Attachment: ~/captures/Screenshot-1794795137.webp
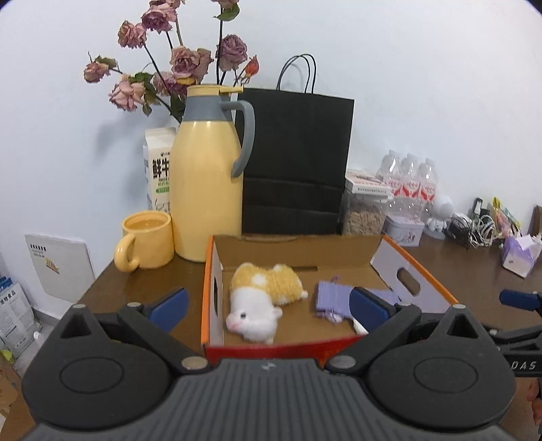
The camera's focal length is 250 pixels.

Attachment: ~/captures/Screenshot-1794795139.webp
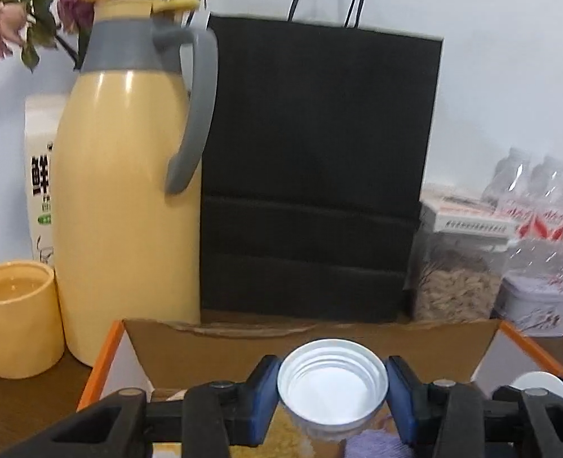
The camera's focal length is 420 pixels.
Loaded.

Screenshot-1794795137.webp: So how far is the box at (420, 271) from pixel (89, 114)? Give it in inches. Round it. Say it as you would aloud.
Thirty-six inches.
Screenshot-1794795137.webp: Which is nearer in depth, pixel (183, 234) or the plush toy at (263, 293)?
The plush toy at (263, 293).
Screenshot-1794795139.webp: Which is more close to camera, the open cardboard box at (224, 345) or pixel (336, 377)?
Pixel (336, 377).
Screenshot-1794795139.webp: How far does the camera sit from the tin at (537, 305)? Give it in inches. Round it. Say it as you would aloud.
Seventeen inches.
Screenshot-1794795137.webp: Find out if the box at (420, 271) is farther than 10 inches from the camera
Yes.
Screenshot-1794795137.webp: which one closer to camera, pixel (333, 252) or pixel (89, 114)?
Pixel (333, 252).
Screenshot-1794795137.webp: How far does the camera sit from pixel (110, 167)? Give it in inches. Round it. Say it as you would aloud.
Twenty-five inches.
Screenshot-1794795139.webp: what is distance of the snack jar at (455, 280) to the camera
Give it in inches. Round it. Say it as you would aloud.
Seventeen inches.
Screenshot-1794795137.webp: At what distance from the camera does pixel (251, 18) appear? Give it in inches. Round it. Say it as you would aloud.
Nineteen inches.
